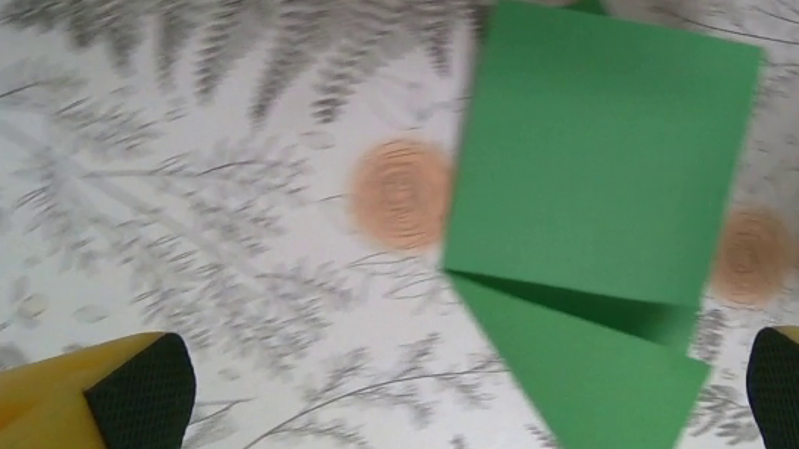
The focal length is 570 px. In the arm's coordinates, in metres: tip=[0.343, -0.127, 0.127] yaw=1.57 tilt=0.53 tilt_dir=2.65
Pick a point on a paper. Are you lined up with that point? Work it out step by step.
Paper: at (607, 123)
Where the gripper would land: (381, 249)
Gap right in the image ≈ 0.079 m
Gap up in the image ≈ 0.044 m
Image right, in the arm's axes = (cos(yaw), sin(yaw)) = (cos(1.57), sin(1.57)) = (0.001, 1.000)
Image up, in the arm's axes = (-sin(yaw), cos(yaw)) = (-1.000, 0.001)
Move = gap right · image right + gap up · image up = 0.079 · (0.001, 1.000) + 0.044 · (-1.000, 0.001) = (-0.044, 0.079) m
Goal = tip + move = (0.343, -0.127) + (-0.044, 0.079) = (0.299, -0.048) m
Length of the move = √((-0.044)² + 0.079²) = 0.090 m
Lined up (within 0.02 m)? 0.090 ≥ 0.02, so no
